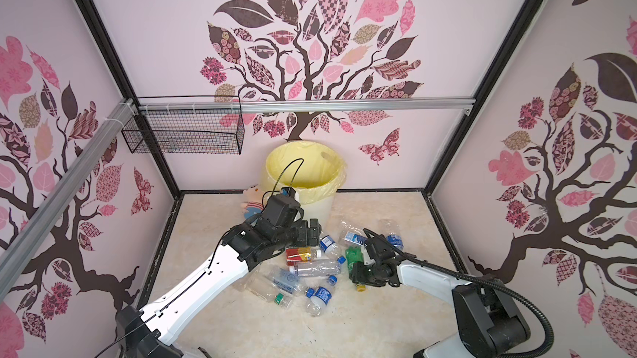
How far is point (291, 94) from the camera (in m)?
0.935
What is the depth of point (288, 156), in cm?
101.5
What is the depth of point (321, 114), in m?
1.006
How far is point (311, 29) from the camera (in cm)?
78.1
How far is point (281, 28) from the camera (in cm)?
77.8
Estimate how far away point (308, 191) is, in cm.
82.9
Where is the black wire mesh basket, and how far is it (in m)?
(212, 130), 0.810 m
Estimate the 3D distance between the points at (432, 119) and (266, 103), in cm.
65.5
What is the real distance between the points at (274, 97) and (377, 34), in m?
0.373
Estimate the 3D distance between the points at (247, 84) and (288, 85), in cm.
14.1
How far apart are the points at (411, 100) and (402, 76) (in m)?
0.094
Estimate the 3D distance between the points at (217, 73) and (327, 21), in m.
0.374
